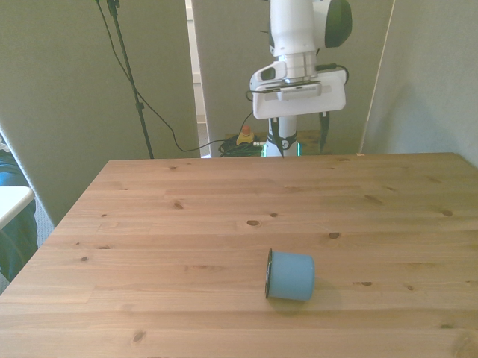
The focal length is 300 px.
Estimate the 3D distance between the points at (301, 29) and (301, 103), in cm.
14.5
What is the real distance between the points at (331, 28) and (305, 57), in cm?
11.2
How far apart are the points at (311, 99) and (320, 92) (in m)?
0.022
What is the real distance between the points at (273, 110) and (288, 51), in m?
0.124
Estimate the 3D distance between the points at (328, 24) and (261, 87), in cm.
19.4
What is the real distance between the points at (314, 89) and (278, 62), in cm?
9.5
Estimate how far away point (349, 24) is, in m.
0.630
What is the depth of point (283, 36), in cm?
58.0
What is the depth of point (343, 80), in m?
0.616
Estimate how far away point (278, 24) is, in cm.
57.7
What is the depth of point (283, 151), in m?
0.695
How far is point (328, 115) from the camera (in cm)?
65.3
